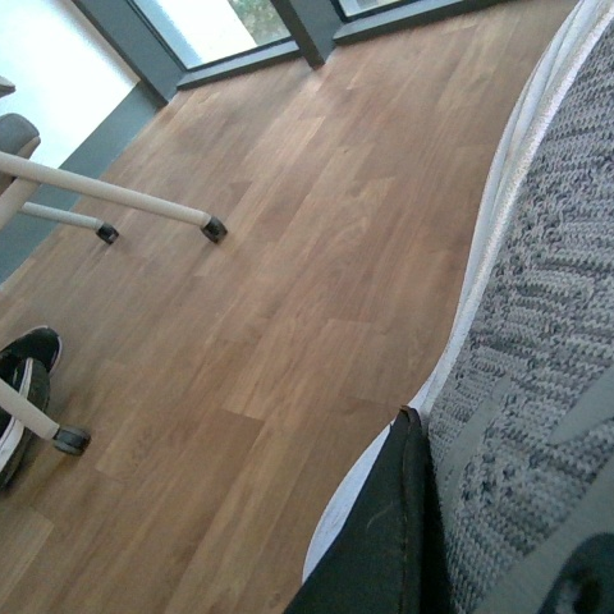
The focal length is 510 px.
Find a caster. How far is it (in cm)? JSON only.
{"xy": [72, 440], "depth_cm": 89.0}
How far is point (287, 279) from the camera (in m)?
0.91
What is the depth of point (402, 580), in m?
0.06
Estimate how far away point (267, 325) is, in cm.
86.5
